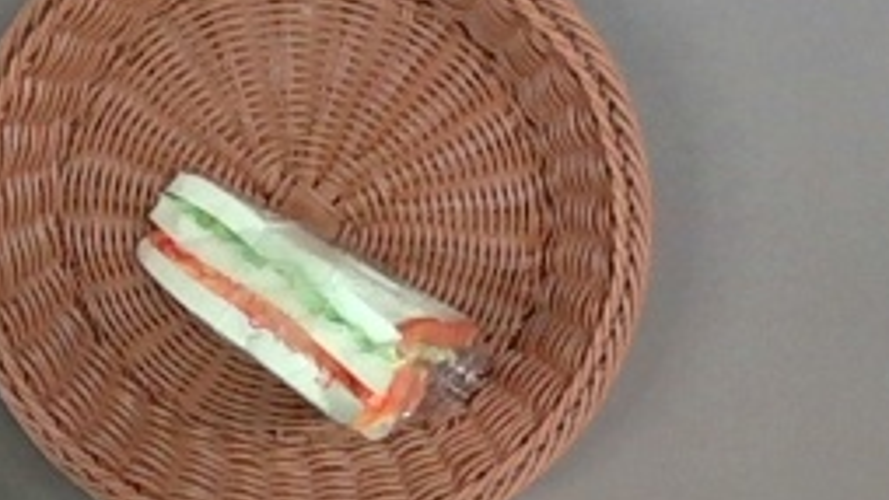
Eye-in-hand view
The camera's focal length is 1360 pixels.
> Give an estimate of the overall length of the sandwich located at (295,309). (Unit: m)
It measures roughly 0.156 meters.
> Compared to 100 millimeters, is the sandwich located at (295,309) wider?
No.
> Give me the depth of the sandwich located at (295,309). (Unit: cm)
Roughly 53.5 centimeters from the viewpoint.
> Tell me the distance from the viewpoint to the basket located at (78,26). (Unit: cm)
56.6 centimeters from the camera.
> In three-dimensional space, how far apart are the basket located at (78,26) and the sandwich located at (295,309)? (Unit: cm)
Around 15.3 centimeters.
